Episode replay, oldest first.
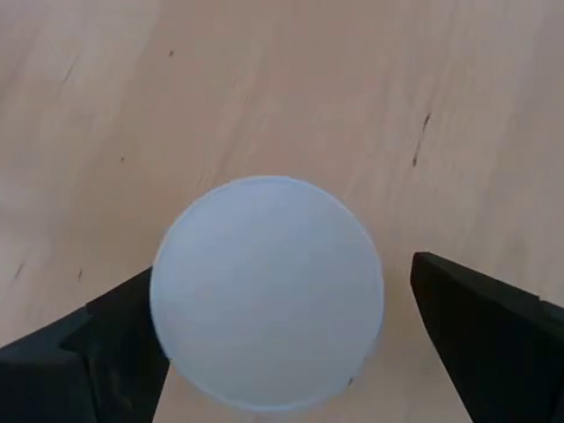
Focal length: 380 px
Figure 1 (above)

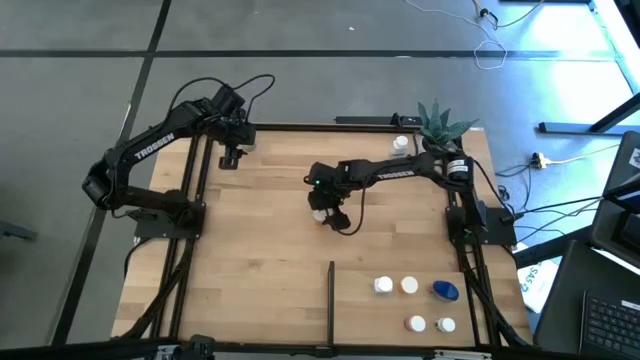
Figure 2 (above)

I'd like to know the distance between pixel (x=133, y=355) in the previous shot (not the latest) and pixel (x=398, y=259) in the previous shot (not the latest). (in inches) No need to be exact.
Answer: 4 inches
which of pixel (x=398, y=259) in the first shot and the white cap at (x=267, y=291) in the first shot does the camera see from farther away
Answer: pixel (x=398, y=259) in the first shot
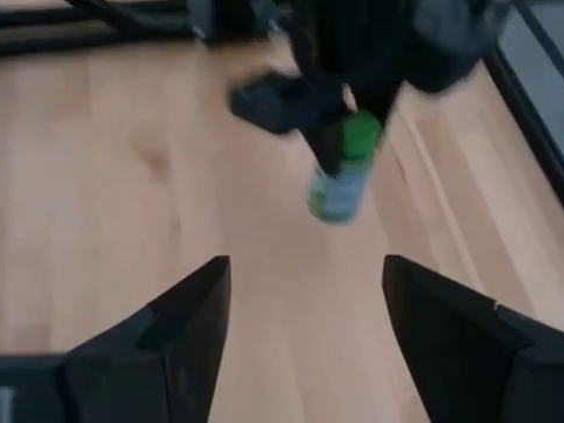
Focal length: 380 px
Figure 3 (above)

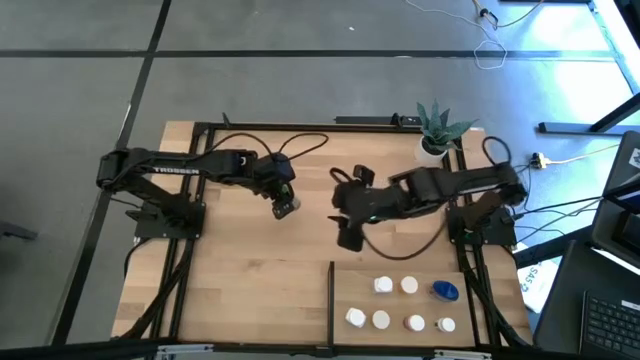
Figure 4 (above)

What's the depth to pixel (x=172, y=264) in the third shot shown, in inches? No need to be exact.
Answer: 16 inches
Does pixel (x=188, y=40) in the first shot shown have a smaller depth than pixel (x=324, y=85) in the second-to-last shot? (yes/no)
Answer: yes
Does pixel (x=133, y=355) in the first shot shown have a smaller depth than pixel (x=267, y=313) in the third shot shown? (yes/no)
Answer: yes
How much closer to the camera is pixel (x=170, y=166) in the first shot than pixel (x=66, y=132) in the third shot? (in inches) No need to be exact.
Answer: 13 inches
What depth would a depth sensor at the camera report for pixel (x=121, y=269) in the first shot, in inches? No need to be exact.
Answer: 6 inches
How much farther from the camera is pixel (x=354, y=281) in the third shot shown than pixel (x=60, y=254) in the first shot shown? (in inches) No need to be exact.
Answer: 11 inches
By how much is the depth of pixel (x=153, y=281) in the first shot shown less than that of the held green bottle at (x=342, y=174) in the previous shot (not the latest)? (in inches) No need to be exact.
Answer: 10 inches
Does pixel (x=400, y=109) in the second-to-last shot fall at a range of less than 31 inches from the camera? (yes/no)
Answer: yes
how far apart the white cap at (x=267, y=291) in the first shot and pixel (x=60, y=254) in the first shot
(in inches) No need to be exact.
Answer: 4 inches
